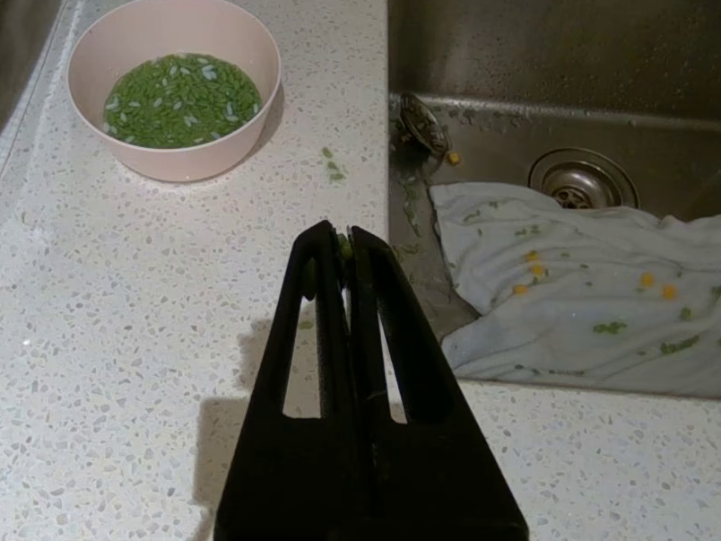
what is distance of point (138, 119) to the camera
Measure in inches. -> Point (138, 119) sits about 13.7 inches away.
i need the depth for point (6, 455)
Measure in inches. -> I'd say 10.7 inches.
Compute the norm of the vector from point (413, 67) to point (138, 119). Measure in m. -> Around 0.338 metres, point to point.
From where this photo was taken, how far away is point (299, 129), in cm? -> Maybe 37.0 centimetres.
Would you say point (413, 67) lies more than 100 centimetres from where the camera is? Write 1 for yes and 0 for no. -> 0
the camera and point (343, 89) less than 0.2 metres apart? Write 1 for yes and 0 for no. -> 0
